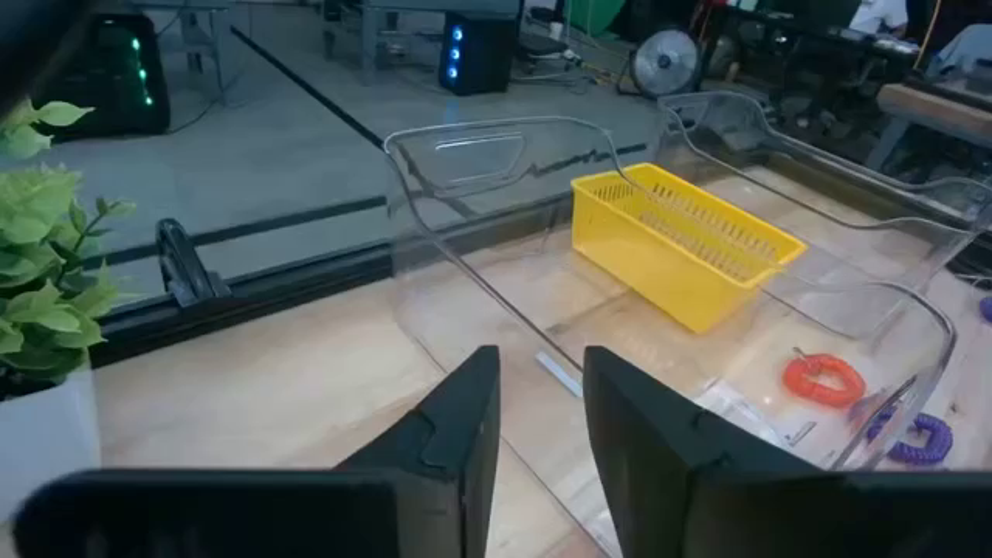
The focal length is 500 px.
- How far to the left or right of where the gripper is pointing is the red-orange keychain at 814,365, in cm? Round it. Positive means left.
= -21
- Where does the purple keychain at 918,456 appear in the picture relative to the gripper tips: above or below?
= below
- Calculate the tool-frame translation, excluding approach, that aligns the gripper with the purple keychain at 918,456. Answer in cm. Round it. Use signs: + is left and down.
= -24, 14
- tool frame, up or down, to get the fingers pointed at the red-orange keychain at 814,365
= down
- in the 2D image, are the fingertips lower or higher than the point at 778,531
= higher
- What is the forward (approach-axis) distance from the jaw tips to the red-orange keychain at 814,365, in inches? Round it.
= 8
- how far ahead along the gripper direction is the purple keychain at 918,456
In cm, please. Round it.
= 14
